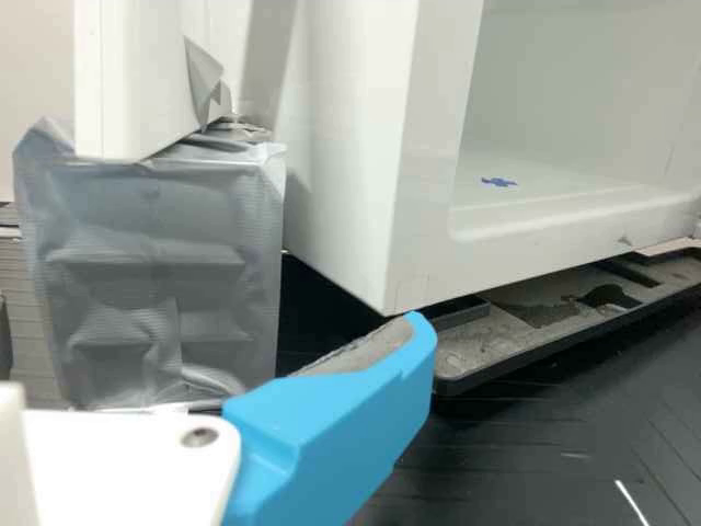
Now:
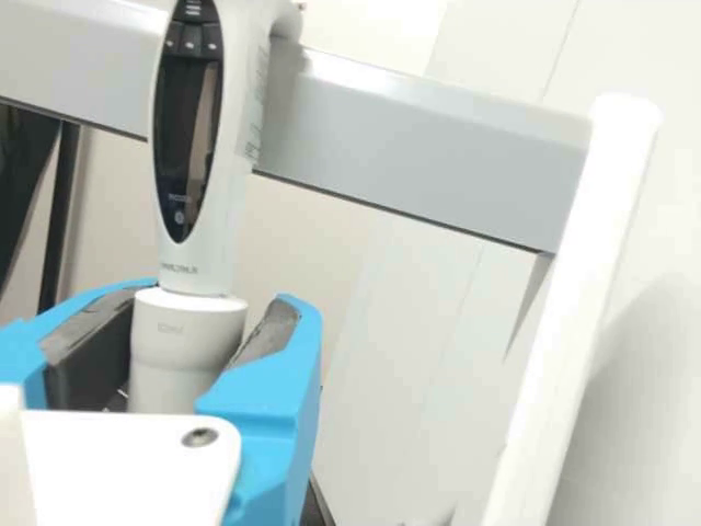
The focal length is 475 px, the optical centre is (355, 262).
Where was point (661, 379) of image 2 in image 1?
out of view
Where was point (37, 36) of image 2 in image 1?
out of view
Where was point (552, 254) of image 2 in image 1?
out of view
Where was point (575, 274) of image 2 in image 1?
out of view
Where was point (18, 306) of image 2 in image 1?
out of view
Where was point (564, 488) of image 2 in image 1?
out of view
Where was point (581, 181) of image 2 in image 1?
out of view
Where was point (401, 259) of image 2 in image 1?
out of view
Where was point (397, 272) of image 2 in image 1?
out of view
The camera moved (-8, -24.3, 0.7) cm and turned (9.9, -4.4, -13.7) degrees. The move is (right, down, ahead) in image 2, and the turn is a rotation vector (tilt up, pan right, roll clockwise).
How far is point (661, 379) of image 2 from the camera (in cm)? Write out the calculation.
Match in image 1: out of view, so can't triangulate
Depth ≈ 20.8 cm
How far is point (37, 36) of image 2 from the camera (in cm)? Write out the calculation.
Match in image 1: out of view, so can't triangulate
Depth ≈ 18.8 cm
